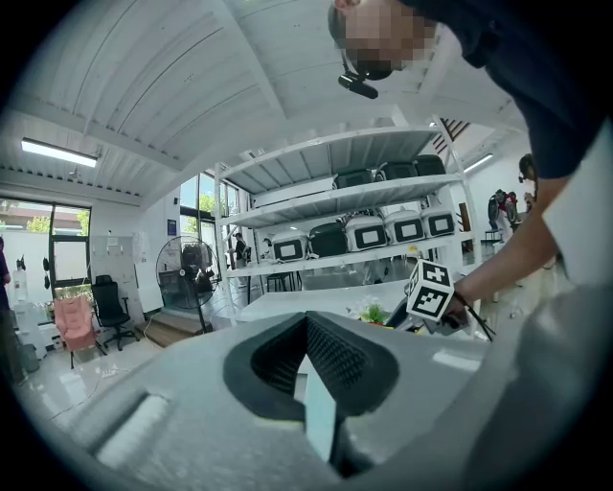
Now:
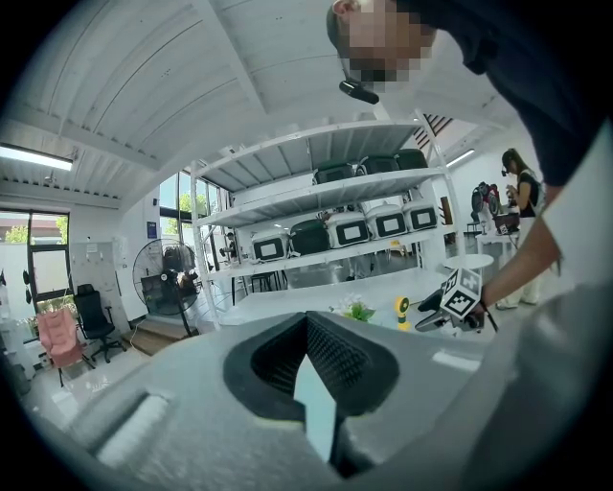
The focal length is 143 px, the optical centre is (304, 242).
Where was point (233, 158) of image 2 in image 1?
[256, 162]
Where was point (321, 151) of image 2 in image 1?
[341, 156]
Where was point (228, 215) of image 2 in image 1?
[249, 216]
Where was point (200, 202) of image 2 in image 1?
[221, 203]
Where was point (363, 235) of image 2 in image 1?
[381, 239]
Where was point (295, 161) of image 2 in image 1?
[315, 166]
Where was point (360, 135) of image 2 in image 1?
[379, 141]
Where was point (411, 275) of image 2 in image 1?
hidden
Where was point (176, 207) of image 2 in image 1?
[196, 207]
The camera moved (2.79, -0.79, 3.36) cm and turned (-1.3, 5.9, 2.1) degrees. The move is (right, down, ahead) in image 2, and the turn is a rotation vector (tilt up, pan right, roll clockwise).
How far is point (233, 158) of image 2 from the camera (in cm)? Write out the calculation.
Match in image 1: (256, 162)
Lens distortion: too large to triangulate
Estimated depth ≈ 90.5 cm
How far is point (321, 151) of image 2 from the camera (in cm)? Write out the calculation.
Match in image 1: (341, 156)
Lens distortion: too large to triangulate
Estimated depth ≈ 111.2 cm
